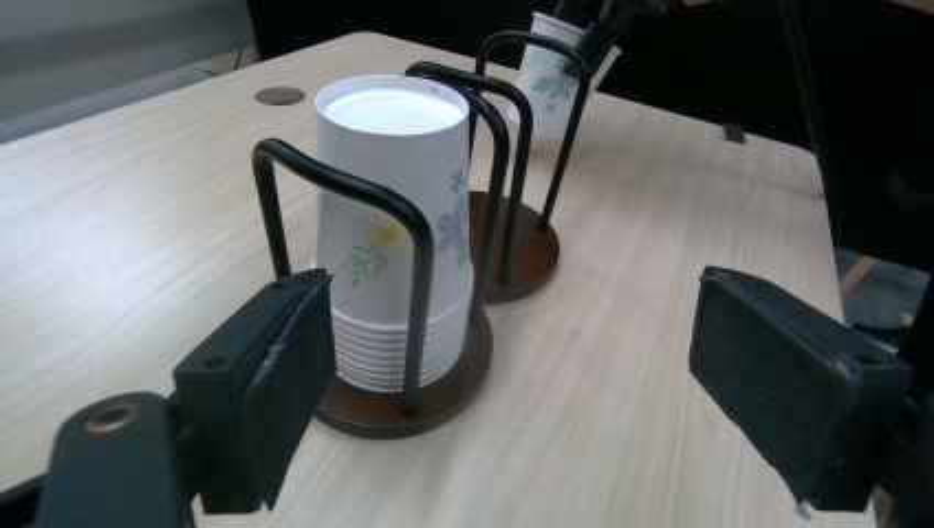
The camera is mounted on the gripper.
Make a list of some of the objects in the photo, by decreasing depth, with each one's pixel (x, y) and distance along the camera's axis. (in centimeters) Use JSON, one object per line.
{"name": "black wire cup holder", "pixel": [525, 251], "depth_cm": 31.1}
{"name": "black wire cup holder", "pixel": [346, 408], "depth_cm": 21.3}

